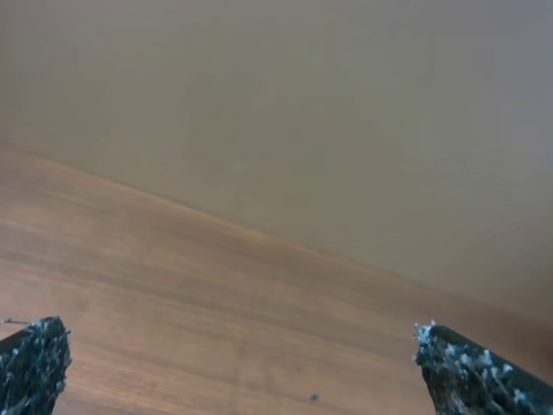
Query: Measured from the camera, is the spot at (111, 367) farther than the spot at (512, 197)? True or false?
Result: False.
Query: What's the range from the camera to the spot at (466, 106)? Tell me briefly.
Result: The depth is 59.8 cm.
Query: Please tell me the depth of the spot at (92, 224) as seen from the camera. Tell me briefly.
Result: About 47.8 cm from the camera.
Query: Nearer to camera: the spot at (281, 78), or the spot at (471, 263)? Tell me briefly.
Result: The spot at (281, 78), it seems.
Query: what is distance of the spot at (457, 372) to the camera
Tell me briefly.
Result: Close to 8.4 cm.
